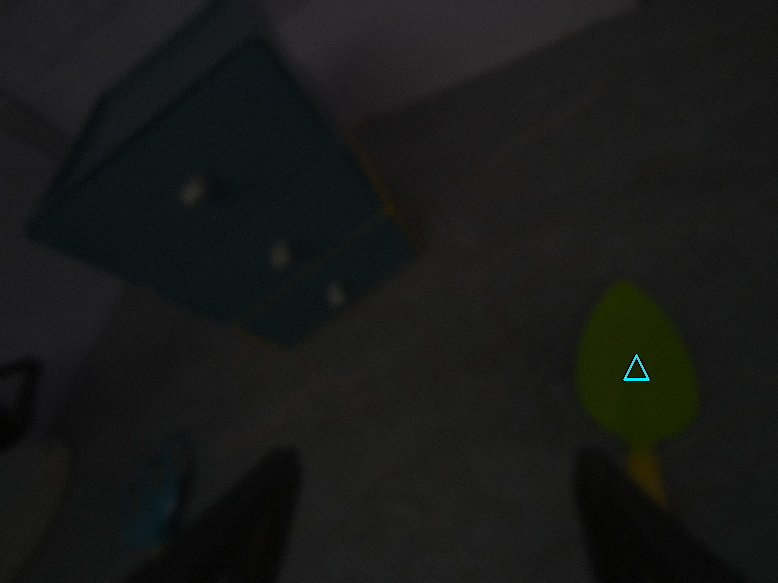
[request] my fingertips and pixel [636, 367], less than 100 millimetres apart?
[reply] No.
